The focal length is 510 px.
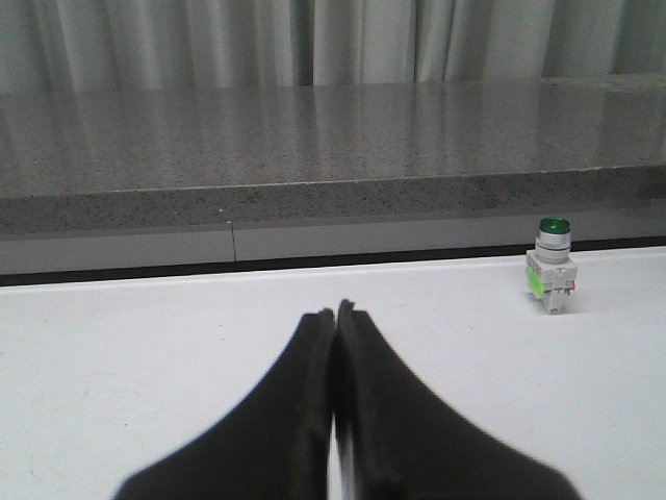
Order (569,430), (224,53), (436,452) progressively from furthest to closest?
(224,53) → (569,430) → (436,452)

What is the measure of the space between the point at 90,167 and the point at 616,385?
0.54 metres

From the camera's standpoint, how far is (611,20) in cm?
113.6

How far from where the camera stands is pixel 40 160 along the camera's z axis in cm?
59.4

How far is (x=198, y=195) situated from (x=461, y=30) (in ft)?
2.67

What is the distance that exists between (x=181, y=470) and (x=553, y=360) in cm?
38.7

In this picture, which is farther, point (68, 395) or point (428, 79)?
point (428, 79)

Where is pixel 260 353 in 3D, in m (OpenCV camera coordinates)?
(-0.059, 0.102, 0.411)

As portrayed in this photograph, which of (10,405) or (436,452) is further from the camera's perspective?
(10,405)

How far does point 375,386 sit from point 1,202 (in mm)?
510

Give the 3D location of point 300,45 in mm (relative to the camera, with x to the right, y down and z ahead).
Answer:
(-71, -385, 1086)

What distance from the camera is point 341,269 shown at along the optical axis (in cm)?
53.8

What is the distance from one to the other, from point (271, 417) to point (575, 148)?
0.59 meters

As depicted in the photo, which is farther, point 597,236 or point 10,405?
point 597,236

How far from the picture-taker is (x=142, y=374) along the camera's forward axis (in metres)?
0.39

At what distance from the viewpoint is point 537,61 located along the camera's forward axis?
1.15 meters

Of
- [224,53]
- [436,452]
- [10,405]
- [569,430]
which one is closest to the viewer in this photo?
[436,452]

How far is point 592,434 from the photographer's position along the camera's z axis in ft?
1.07

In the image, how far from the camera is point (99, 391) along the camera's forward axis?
0.38 metres

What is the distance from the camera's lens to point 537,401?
1.165 ft

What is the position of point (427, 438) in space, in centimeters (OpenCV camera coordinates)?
(1.3, 2.8, 6.9)

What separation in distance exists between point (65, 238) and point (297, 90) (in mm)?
657

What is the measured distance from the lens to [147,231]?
51.4cm
